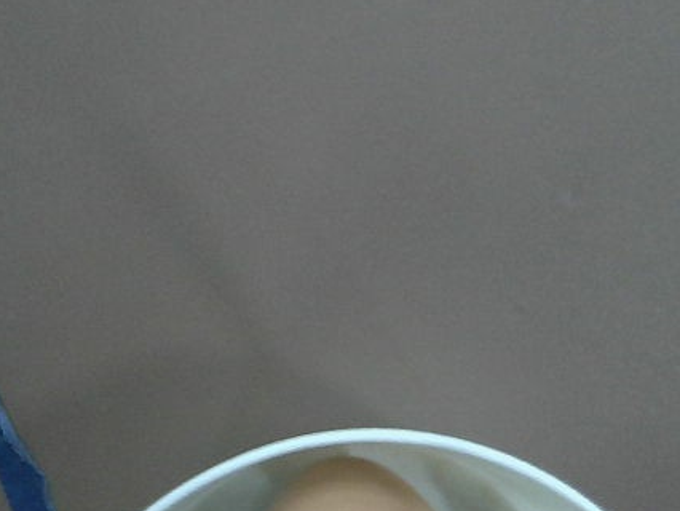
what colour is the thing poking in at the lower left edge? blue
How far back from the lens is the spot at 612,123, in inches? 7.0
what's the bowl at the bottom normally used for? holding food
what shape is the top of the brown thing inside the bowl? rounded, like a dome
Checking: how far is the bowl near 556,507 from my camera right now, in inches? 5.4
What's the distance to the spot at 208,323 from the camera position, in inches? 6.8
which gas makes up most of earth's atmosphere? nitrogen
